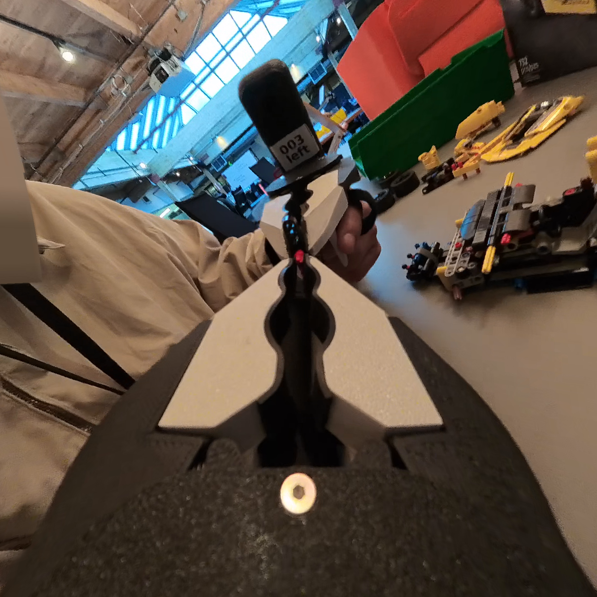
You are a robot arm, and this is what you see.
Query: For point (461, 370) and point (161, 399), whose distance to the camera is larger? Answer in JSON.
Result: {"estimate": "point (461, 370)"}
Query: How much farther than point (522, 199) is point (26, 115) from the camera (metres)? Answer in JSON.
Result: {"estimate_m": 3.56}
Query: Does point (496, 74) or point (442, 367) sit farther from the camera? Answer in JSON.
Result: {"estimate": "point (496, 74)"}
Query: What's the distance to point (517, 305) from the camera position (metres)? Answer in JSON.
Result: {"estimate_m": 0.19}
